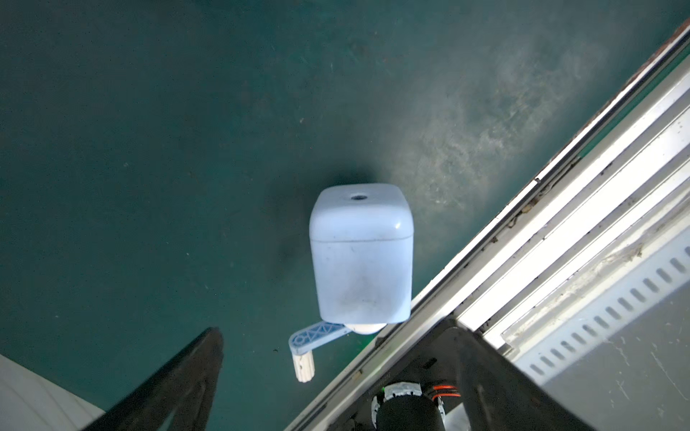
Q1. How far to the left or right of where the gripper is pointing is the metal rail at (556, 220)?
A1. Right: 167 mm

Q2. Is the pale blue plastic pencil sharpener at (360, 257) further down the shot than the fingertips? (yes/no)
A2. No

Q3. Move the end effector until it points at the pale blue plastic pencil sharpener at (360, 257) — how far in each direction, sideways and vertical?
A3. Right: 9 mm and up: 17 mm

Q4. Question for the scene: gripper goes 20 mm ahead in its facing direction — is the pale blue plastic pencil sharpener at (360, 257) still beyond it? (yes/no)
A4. Yes

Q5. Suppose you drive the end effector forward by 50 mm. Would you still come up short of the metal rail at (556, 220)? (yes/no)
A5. Yes

